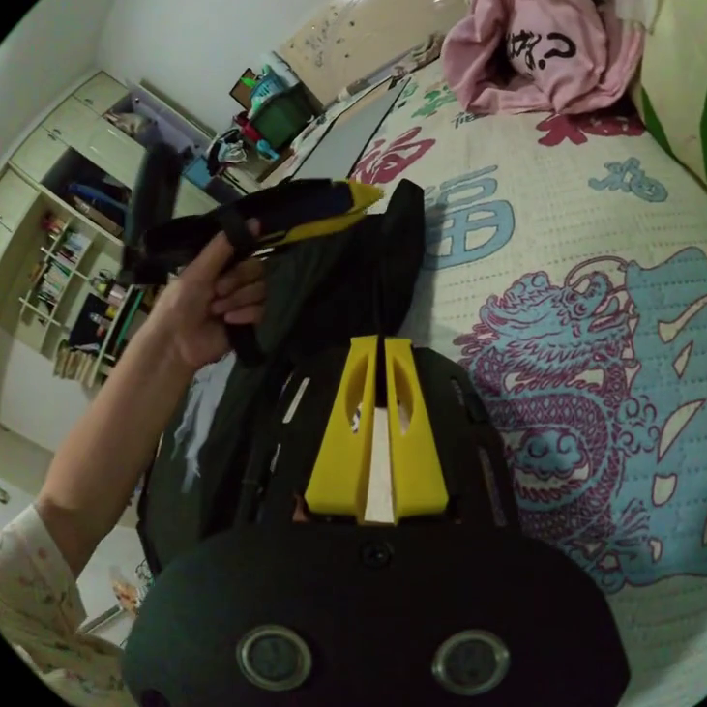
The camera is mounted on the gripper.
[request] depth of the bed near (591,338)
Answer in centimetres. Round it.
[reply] 11
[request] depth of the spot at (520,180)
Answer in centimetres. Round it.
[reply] 19
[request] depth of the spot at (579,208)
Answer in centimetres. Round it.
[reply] 14
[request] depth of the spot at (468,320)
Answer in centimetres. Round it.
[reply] 17
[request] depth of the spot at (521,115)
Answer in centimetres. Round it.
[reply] 22
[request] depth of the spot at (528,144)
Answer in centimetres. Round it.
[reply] 20
